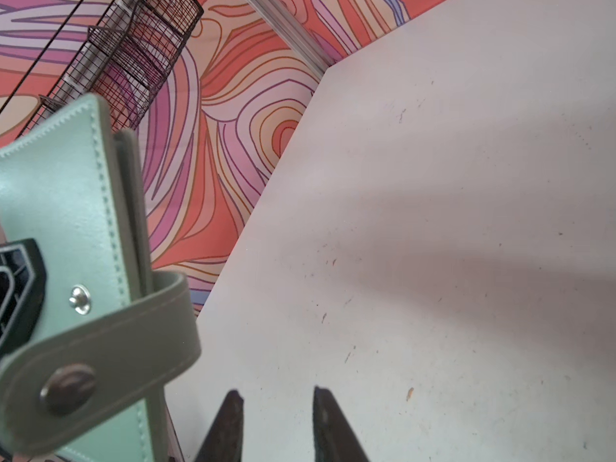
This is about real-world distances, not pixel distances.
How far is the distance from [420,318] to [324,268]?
5.68 inches

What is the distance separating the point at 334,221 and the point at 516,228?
0.212 m

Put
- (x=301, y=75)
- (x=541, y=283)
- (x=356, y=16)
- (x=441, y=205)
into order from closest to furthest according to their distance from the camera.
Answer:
(x=541, y=283)
(x=441, y=205)
(x=356, y=16)
(x=301, y=75)

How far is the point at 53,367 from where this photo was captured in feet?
0.212

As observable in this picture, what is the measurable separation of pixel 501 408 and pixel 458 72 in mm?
337

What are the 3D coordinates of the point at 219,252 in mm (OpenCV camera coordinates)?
(-189, 43, 679)

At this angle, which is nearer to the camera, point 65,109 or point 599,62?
point 65,109

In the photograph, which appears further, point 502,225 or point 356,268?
point 356,268

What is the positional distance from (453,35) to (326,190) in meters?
0.250

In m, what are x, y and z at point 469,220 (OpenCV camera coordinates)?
(0.135, -0.009, 0.294)

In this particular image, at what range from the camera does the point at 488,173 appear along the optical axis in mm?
304

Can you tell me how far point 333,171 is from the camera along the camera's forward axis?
19.69 inches

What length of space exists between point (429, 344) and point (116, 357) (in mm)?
242

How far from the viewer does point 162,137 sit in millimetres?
604

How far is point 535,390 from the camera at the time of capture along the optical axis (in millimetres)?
209

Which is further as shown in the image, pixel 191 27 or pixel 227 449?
pixel 191 27

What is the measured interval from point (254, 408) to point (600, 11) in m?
0.483

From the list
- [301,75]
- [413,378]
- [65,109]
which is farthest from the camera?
[301,75]

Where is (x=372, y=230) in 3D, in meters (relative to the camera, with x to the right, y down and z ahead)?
(0.069, -0.001, 0.376)

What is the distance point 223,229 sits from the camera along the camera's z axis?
0.681 metres

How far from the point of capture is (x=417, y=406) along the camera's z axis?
0.251 metres

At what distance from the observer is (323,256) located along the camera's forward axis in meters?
0.418

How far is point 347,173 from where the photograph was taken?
0.470 metres
